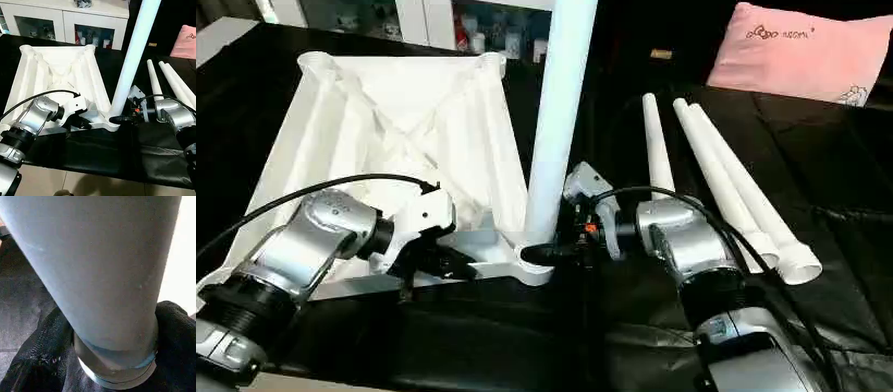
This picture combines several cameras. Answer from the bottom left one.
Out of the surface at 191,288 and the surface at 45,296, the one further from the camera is the surface at 45,296.
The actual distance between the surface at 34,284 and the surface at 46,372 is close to 6.7 inches.
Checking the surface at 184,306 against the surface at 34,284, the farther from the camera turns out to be the surface at 34,284.
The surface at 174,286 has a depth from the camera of 6.8 inches.
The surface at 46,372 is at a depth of 2.5 inches.
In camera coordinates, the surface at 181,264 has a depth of 7.3 inches.
